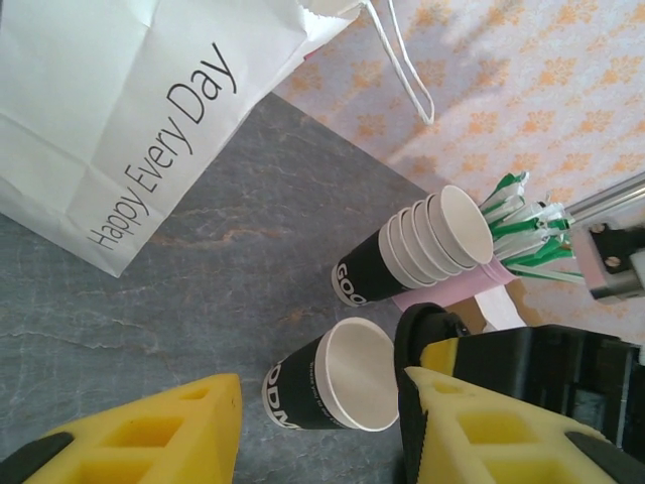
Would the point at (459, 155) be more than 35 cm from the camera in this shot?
Yes.
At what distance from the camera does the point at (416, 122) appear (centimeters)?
Approx. 67.0 cm.
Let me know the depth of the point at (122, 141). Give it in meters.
Approx. 0.220 m.
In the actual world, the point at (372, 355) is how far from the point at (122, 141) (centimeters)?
Approx. 26.0 cm.
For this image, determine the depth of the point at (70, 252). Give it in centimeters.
Approx. 31.4 cm.
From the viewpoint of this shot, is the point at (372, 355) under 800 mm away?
Yes.
